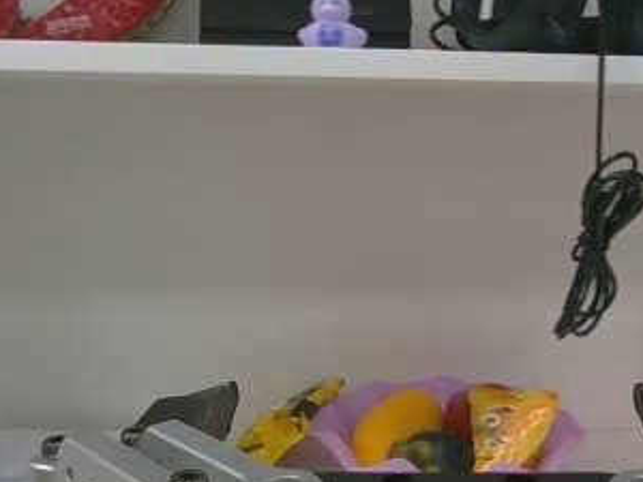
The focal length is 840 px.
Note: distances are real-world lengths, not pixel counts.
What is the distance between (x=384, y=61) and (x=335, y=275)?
0.303 meters

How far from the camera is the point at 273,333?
0.781 m

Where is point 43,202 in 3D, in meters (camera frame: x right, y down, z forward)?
(-0.243, -0.035, 0.761)

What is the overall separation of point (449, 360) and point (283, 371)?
154 mm

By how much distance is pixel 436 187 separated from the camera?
2.501ft

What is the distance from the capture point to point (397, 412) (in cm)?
70.4

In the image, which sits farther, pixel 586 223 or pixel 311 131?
pixel 311 131

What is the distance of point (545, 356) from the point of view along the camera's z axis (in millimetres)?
789

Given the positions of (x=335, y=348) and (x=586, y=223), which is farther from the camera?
(x=335, y=348)

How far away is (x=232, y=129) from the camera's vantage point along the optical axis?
75.2 centimetres

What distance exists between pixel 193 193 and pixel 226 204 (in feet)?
0.098

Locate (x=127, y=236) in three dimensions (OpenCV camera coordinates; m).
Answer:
(-0.171, -0.004, 0.767)

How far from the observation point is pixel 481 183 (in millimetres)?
762

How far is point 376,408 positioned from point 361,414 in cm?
2.1

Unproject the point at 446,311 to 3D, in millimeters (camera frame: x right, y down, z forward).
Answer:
(118, 66, 781)

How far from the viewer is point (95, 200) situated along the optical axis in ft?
2.497

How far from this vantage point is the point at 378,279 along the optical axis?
0.775m

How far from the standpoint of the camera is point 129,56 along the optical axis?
1.664ft

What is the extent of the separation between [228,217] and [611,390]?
401mm

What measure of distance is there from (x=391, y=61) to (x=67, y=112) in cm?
35.7

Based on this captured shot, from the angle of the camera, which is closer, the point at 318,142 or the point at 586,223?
the point at 586,223
